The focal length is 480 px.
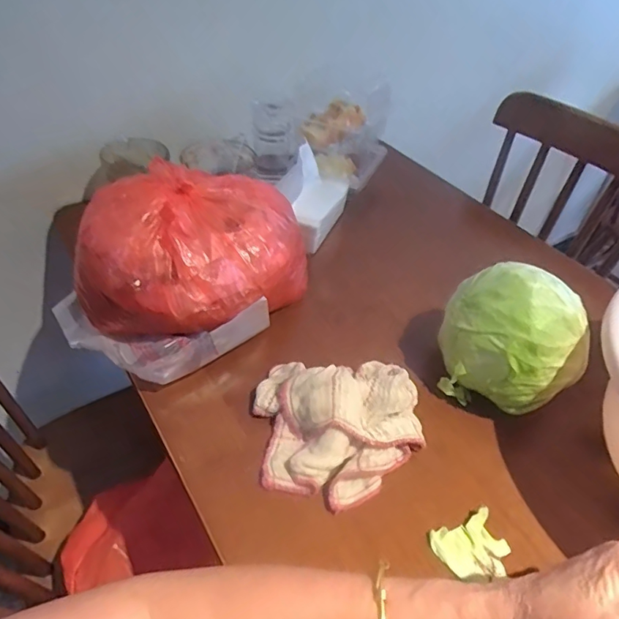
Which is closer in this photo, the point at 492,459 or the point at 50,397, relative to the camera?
the point at 492,459

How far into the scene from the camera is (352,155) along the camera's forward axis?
0.678 m

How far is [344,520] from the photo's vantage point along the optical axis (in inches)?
15.19

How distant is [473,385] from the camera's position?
0.452 metres

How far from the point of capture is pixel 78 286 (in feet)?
1.564

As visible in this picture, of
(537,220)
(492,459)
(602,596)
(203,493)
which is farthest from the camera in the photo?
(537,220)

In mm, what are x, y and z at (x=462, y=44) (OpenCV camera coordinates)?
(311, -540, 978)

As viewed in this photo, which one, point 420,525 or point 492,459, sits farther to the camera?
point 492,459

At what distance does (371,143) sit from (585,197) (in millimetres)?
359

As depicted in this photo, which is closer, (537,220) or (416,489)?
(416,489)

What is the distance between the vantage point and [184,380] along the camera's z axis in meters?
0.472

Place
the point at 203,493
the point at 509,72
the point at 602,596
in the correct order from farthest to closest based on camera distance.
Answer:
the point at 509,72 → the point at 203,493 → the point at 602,596

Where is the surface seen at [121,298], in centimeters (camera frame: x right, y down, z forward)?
(-17.5, -1.0, 44.5)

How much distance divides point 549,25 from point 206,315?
43.15 inches

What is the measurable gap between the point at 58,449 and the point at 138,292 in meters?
0.468

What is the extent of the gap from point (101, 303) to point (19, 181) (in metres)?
0.231

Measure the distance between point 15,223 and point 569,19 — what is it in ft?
3.971

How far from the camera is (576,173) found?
76.8 cm

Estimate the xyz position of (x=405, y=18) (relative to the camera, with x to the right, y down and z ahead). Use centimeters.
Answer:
(16.6, -50.1, 82.6)

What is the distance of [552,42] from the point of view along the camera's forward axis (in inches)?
43.70

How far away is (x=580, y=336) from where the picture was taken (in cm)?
41.5

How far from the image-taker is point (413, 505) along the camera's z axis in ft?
1.296

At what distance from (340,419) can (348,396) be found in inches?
0.97
